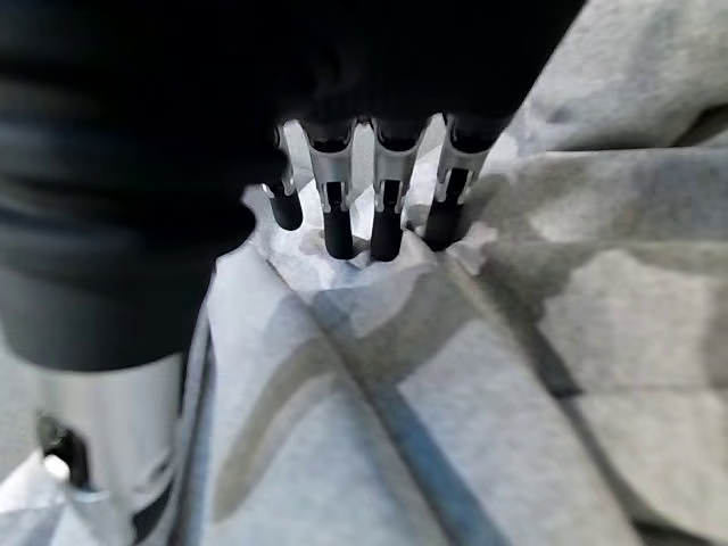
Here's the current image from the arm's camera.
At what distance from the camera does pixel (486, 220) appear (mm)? 135
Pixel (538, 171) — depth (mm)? 131
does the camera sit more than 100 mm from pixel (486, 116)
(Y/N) N
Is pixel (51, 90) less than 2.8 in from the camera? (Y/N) Y
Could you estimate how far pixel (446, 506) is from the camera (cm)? 7.7
